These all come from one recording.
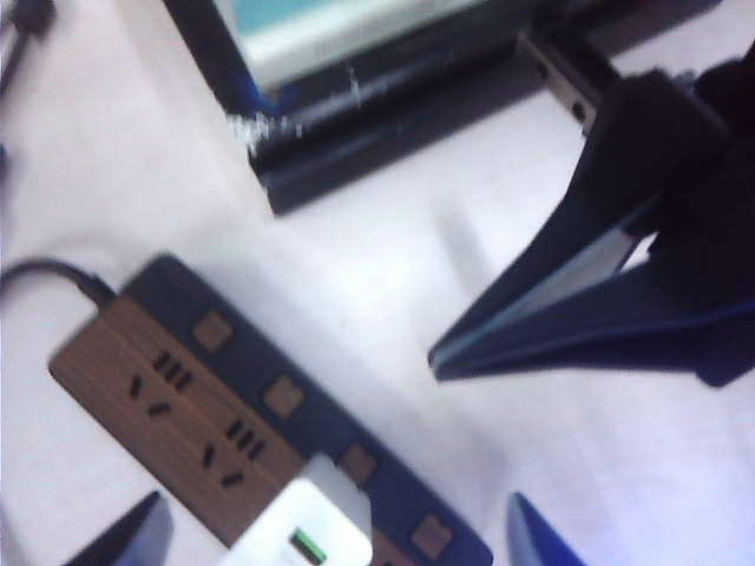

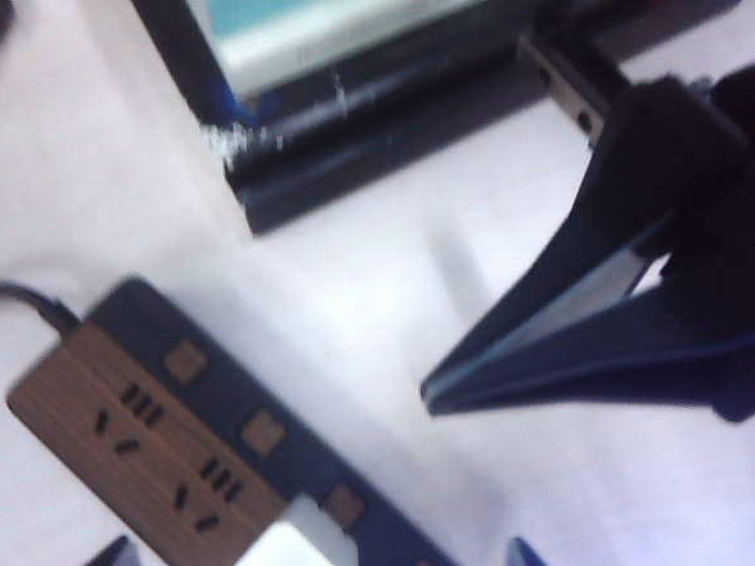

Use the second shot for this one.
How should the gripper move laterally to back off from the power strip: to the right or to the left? right
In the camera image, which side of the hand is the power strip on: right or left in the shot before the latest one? left
